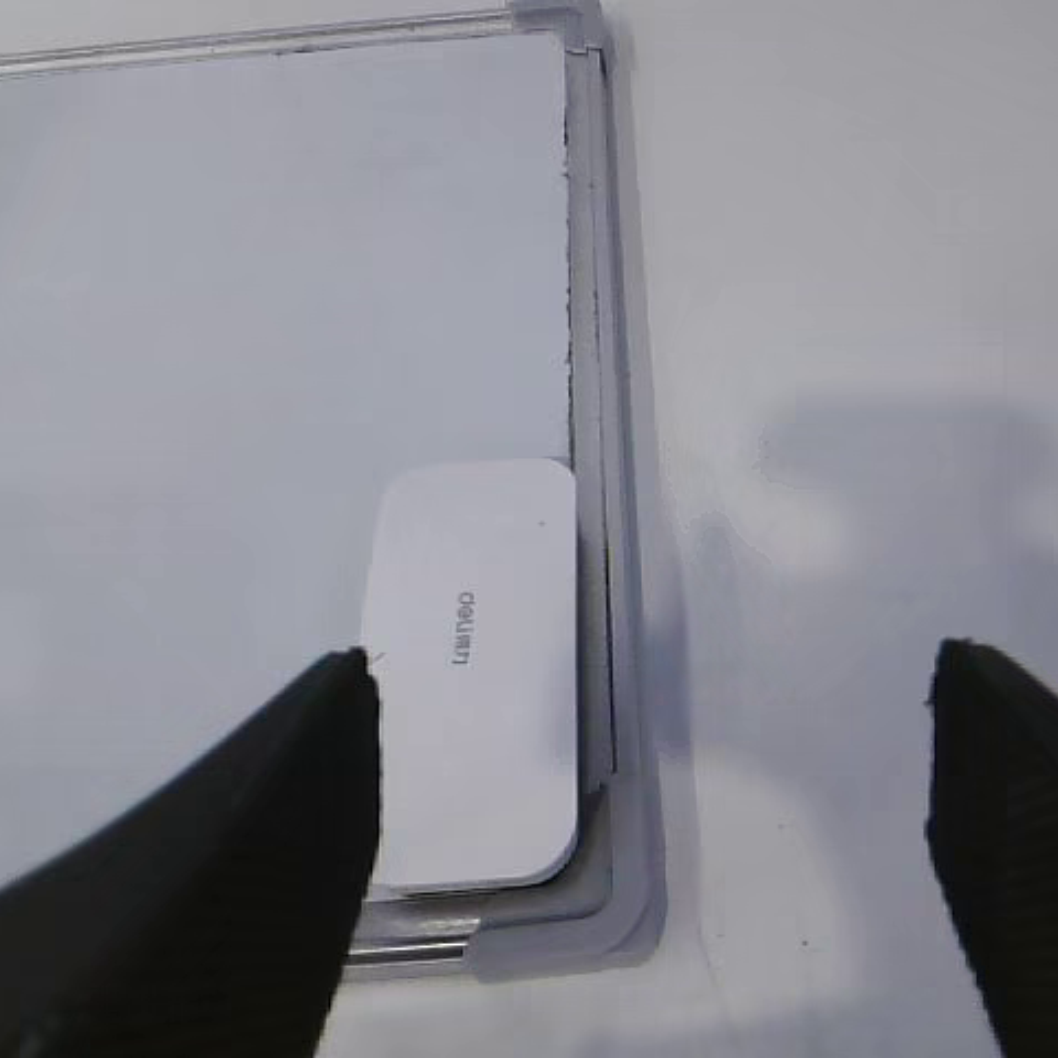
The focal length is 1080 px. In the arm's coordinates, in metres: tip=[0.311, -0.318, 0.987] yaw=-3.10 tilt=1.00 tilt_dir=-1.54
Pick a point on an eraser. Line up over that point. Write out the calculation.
Eraser: pixel (474, 664)
Going straight down, the gripper lands at: (625, 993)
Offset right in the picture: about -0.042 m
Offset up in the picture: about 0.078 m
Picture right, in the arm's axes = (cos(yaw), sin(yaw)) = (cos(-3.10), sin(-3.10)) = (-0.999, -0.042)
Picture up, in the arm's axes = (-sin(yaw), cos(yaw)) = (0.042, -0.999)
Move = offset right * picture right + offset up * picture up = -0.042 * (-0.999, -0.042) + 0.078 * (0.042, -0.999) = (0.045, -0.076) m
New position = tip + move = (0.311, -0.318) + (0.045, -0.076) = (0.356, -0.394) m
Distance to move = sqrt(0.045^2 + (-0.076)^2) = 0.088 m
Already lined up (within 0.02 m)? 0.088 >= 0.02, so no
